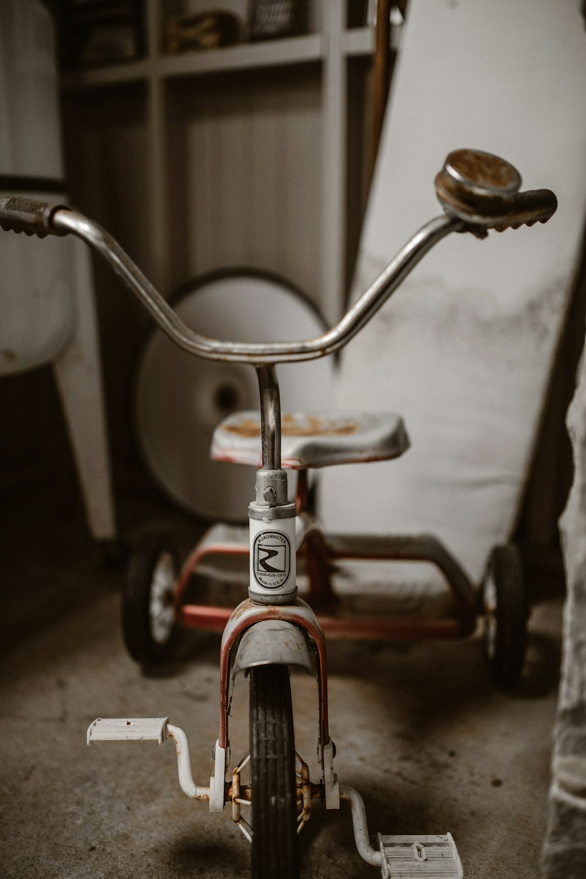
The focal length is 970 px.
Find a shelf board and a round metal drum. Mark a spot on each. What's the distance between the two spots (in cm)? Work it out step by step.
Shelf board: at (220, 59), depth ≈ 179.7 cm
Round metal drum: at (221, 386), depth ≈ 188.3 cm
Offset in the image plane ≈ 60.2 cm
Depth offset = 188.3 − 179.7 = 8.6 cm
Total distance = √(offset in the image plane² + depth offset²) = √(60.2² + 8.6²) = 60.8 cm
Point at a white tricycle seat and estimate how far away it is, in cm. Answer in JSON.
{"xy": [313, 438], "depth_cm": 112.2}
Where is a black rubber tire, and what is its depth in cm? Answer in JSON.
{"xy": [505, 617], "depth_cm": 125.1}
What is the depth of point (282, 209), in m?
1.981
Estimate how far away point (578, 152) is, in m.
1.413
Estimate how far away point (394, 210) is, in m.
1.541
